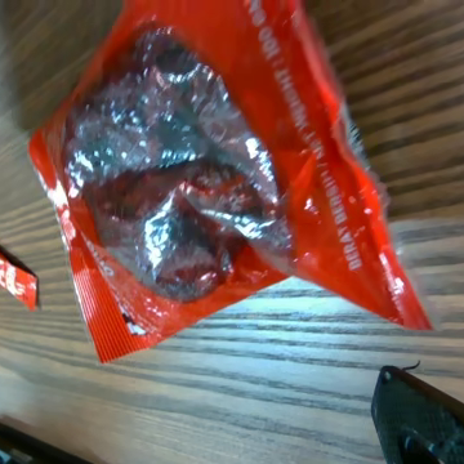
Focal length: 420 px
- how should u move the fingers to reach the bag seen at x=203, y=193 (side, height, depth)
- right: 0.8 centimeters; up: 3.4 centimeters; forward: 3.3 centimeters
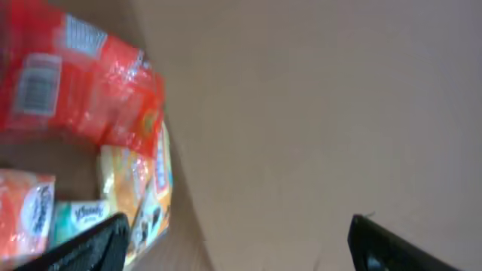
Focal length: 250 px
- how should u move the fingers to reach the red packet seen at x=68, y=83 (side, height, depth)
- left: 13.1 centimeters; up: 3.0 centimeters; forward: 11.2 centimeters
